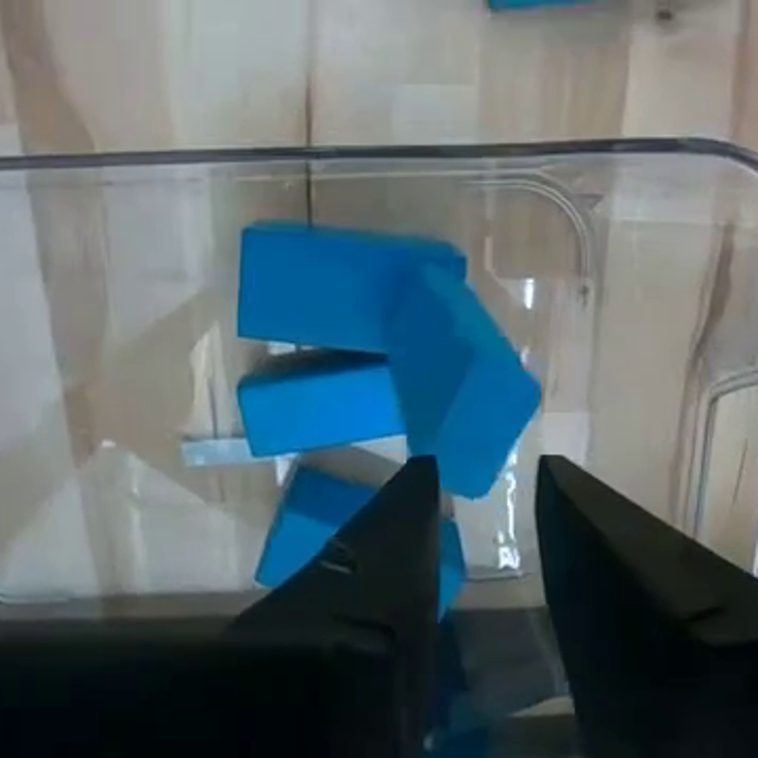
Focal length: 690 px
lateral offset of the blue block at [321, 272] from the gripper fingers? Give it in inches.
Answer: It's 1.7 in to the left.
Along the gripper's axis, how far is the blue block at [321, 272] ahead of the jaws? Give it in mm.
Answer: 86 mm or so.
